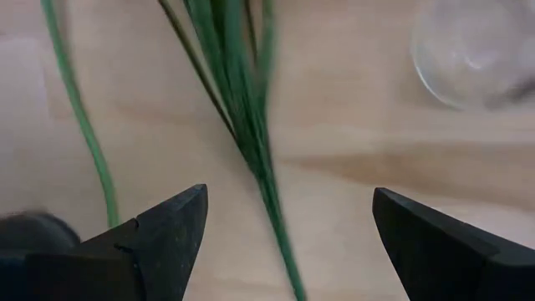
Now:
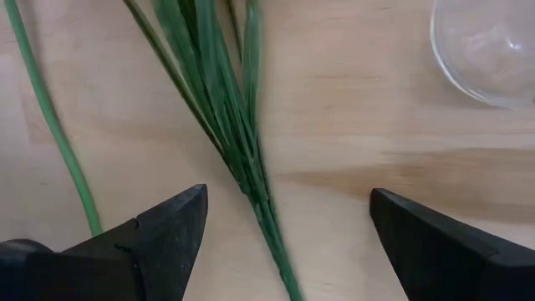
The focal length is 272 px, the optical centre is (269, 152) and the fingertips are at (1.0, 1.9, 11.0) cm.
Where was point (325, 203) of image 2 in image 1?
[322, 184]
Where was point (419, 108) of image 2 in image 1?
[399, 106]
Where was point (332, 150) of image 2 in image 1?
[329, 140]
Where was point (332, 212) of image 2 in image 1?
[328, 192]
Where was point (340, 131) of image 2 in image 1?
[336, 124]
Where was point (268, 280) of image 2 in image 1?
[268, 253]
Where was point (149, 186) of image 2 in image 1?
[163, 162]
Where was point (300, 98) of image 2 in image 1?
[304, 94]
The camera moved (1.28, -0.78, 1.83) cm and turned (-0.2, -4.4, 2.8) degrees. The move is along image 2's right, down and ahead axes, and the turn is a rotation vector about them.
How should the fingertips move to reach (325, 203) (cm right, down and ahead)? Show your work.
In image 1: (322, 184)
Lens distortion: small
Without the rotation = (322, 184) rotated by (0.2, 4.4, -2.8) degrees = (346, 180)
Shift in y = 180 - 203 = -23 px
Pixels from centre = 180 - 152 = 28 px
Depth = (focal length * move down - pixels from centre * move ahead) / shift = (272 * (-0.78) - 28 * 1.83) / (-23) = (-212.16 - 51.24) / (-23) = -263.4 / (-23) = 11.5 cm
Right of the camera = (x - centre x) * depth / focal length = (325 - 269) * 11.5 / 272 = 2.4 cm
Down from the camera = (y - centre y) * depth / focal length = (203 - 152) * 11.5 / 272 = 2.2 cm
Offset = (right, down, depth) - fingertips = (2.4, 2.2, 11.5) - (1.0, 1.9, 11.0) = (1.4, 0.3, 0.5) cm
Between the fingers? yes
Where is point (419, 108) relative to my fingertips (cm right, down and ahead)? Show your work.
In image 1: (399, 106)
Lens distortion: small
Without the rotation = (399, 106) rotated by (0.2, 4.4, -2.8) degrees = (423, 96)
Shift in y = 96 - 108 = -12 px
Pixels from centre = 96 - 152 = -56 px
Depth = (focal length * move down - pixels from centre * move ahead) / shift = (272 * (-0.78) - (-56) * 1.83) / (-12) = (-212.16 - (-102.48)) / (-12) = -109.68 / (-12) = 9.1 cm
Right of the camera = (x - centre x) * depth / focal length = (419 - 269) * 9.1 / 272 = 5.0 cm
Down from the camera = (y - centre y) * depth / focal length = (108 - 152) * 9.1 / 272 = -1.5 cm
Offset = (right, down, depth) - fingertips = (5.0, -1.5, 9.1) - (1.0, 1.9, 11.0) = (4.0, -3.4, -1.9) cm
Between the fingers? no
